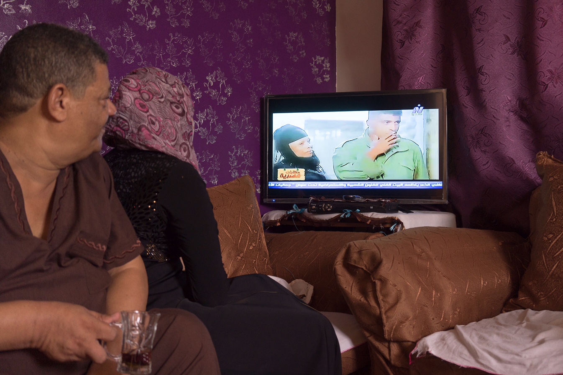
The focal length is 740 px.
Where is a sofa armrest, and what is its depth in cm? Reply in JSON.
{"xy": [428, 281], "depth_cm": 218.5}
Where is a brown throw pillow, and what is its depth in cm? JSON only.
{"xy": [240, 228], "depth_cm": 251.4}
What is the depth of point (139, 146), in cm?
193.6
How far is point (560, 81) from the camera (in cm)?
267.9
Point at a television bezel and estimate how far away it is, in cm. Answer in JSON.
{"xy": [351, 105], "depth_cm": 308.2}
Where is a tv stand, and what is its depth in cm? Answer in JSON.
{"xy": [354, 220], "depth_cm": 285.2}
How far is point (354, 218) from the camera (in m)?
2.85
